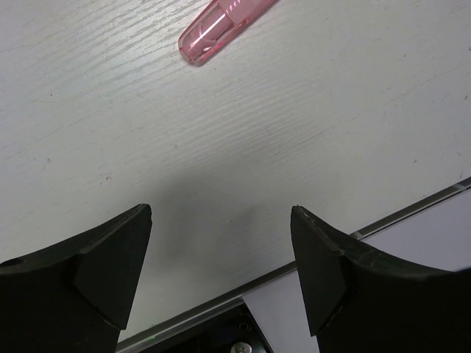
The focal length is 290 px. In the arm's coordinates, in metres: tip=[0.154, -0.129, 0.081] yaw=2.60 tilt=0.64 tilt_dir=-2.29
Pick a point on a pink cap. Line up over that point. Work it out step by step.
Pink cap: at (224, 18)
Spot straight below the gripper: (211, 177)
Error right in the image ≈ 0.010 m
Error up in the image ≈ 0.106 m
Image right, in the arm's axes = (cos(yaw), sin(yaw)) = (cos(2.60), sin(2.60)) = (-0.857, 0.516)
Image up, in the arm's axes = (-sin(yaw), cos(yaw)) = (-0.516, -0.857)
Move = error right × image right + error up × image up = 0.010 × (-0.857, 0.516) + 0.106 × (-0.516, -0.857) = (-0.063, -0.086) m
Target = tip + move = (0.154, -0.129) + (-0.063, -0.086) = (0.091, -0.215) m
Distance to move = √((-0.063)² + (-0.086)²) = 0.107 m
Lined up already (within 0.02 m)? 0.107 ≥ 0.02, so no
